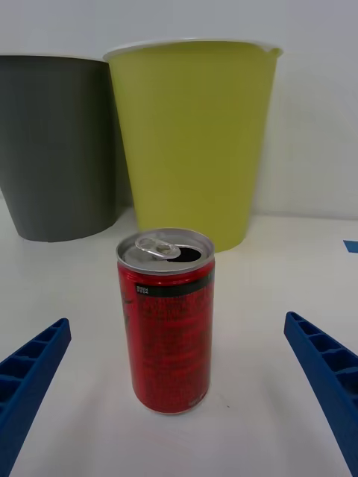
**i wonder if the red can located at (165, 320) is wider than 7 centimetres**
No.

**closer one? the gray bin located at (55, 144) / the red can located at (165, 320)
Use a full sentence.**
The gray bin located at (55, 144) and the red can located at (165, 320) differ in depth, and the closer of them is the red can.

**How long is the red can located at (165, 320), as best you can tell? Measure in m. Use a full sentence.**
The span of the red can located at (165, 320) along its longest direction is 0.110 metres.

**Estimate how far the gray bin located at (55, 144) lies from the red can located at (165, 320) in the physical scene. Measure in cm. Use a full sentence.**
The estimated distance from the gray bin located at (55, 144) to the red can located at (165, 320) is 30.2 centimetres.

